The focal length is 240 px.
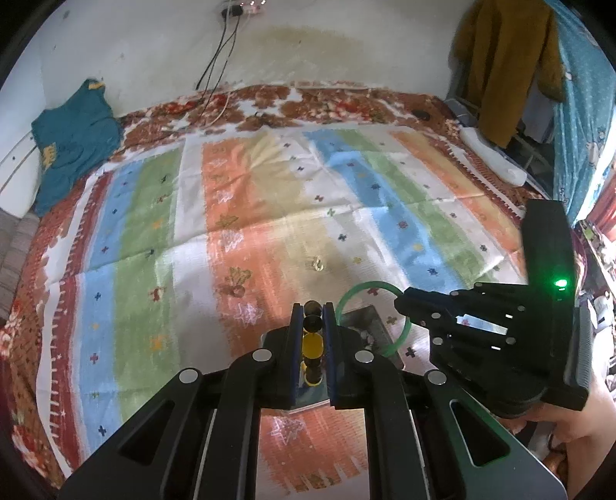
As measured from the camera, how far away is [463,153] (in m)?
0.804

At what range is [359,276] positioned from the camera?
0.373 metres

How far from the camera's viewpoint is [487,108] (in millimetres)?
732

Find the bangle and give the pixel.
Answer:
(366, 285)

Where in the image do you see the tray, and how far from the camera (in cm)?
[366, 314], 27.4 cm

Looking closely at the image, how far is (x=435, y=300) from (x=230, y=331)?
0.250 meters

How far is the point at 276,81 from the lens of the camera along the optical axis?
32.50 inches

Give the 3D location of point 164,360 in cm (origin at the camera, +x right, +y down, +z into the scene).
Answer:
(-19.7, 14.2, 24.7)

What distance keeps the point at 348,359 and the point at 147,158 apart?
2.426 feet

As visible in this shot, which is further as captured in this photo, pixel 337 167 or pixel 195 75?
pixel 195 75

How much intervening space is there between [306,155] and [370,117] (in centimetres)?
45.9

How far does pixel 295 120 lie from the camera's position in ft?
2.402

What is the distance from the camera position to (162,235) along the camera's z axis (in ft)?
1.228

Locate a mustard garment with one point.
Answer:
[501, 58]

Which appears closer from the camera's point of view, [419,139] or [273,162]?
[273,162]

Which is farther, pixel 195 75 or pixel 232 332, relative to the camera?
pixel 195 75

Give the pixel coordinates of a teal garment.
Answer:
(73, 142)

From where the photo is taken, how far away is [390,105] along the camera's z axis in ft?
2.933

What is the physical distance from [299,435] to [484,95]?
1414mm

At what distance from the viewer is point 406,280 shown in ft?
1.254

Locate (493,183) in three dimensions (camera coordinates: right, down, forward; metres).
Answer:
(0.711, -0.278, 0.700)
